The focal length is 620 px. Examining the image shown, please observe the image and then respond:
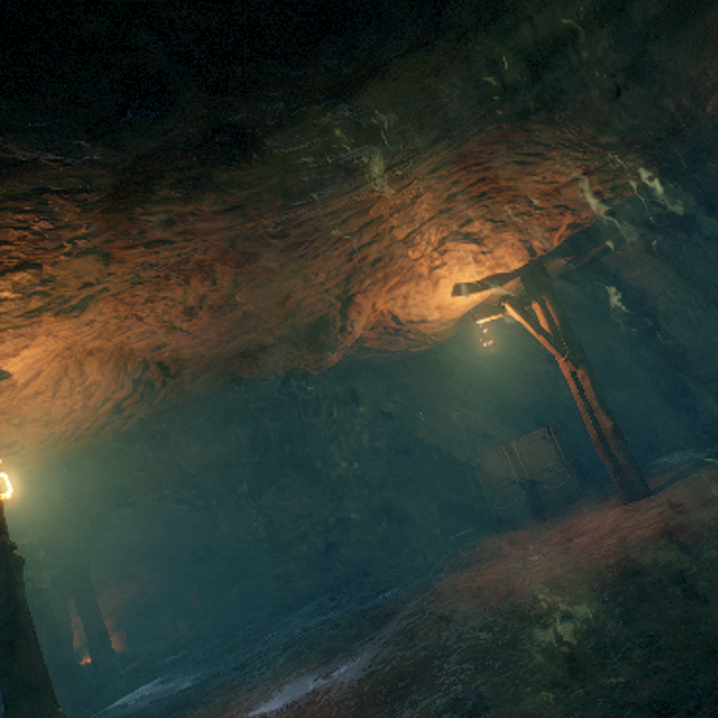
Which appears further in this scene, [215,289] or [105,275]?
[215,289]

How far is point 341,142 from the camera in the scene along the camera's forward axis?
5133 millimetres

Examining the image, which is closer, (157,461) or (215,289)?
(215,289)

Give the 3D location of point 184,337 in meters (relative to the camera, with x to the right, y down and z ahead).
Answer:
(-2.51, -0.35, 9.76)

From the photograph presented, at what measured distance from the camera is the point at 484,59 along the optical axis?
15.4 ft

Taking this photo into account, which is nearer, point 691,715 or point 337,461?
point 691,715

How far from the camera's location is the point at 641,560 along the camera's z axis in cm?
733

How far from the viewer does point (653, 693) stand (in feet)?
13.9

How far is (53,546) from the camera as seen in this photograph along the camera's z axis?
55.9 feet

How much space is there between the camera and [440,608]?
8972 millimetres

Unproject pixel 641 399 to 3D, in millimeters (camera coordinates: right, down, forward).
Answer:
(7629, 1083, 15764)

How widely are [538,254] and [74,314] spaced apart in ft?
24.1

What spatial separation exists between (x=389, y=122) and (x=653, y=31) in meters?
2.76

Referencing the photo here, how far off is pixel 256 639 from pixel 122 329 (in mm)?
8960

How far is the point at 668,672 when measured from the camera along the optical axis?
4388mm

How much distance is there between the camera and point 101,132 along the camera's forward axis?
12.7ft

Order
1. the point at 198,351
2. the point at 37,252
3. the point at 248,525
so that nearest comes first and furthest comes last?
the point at 37,252
the point at 198,351
the point at 248,525

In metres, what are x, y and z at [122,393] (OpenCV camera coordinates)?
(-3.57, 0.50, 10.42)

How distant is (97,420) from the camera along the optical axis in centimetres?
1067

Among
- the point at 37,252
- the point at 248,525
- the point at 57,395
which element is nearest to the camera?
the point at 37,252

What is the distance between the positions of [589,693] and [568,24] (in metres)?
5.40

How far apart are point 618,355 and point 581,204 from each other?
7992 millimetres

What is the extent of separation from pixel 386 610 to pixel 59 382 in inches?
245
